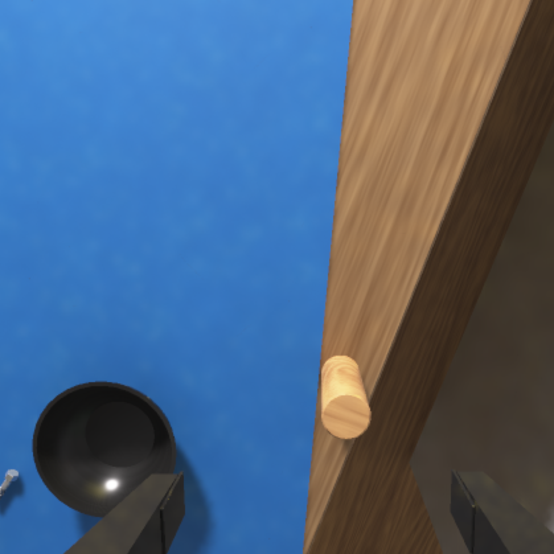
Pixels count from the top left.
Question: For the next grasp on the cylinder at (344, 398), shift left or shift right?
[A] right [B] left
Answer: [A] right

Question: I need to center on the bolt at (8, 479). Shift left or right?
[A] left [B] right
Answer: [A] left

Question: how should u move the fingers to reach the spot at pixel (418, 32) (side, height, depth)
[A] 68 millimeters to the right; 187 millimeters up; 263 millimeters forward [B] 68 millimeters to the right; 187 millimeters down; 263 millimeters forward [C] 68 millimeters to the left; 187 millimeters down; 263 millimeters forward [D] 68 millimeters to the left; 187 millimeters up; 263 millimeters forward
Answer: [A] 68 millimeters to the right; 187 millimeters up; 263 millimeters forward

